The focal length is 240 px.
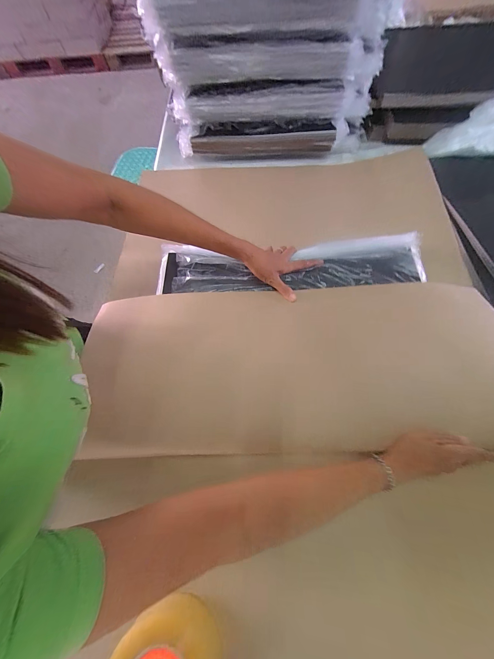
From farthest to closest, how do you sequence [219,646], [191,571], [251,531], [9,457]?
[219,646] → [251,531] → [191,571] → [9,457]

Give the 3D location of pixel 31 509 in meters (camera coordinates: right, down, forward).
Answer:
(-0.159, 0.133, 0.176)

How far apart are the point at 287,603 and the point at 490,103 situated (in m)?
1.032

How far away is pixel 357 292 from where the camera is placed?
45.5 cm

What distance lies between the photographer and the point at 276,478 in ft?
1.034

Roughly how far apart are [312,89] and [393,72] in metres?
0.513

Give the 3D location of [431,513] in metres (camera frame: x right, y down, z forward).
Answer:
(0.277, 0.275, 0.357)

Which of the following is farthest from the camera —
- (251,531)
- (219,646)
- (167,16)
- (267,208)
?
(267,208)

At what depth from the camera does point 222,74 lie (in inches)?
20.07

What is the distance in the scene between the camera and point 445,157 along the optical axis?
0.598 metres

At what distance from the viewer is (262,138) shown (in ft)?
2.013

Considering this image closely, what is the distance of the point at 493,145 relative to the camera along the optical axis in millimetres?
558

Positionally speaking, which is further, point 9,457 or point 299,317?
point 299,317

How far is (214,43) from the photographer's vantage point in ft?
1.522

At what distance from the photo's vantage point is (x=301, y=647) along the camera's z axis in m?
0.313

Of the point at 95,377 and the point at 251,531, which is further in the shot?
the point at 95,377

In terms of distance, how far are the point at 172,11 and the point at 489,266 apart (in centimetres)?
76.0

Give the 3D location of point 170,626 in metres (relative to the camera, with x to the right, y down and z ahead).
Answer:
(-0.094, 0.366, 0.295)

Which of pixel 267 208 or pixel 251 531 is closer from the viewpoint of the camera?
pixel 251 531

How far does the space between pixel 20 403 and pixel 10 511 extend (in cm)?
7.4

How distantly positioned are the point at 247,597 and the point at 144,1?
98.1 cm

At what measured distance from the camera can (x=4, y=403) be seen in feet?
0.595

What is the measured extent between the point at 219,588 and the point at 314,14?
3.164 ft
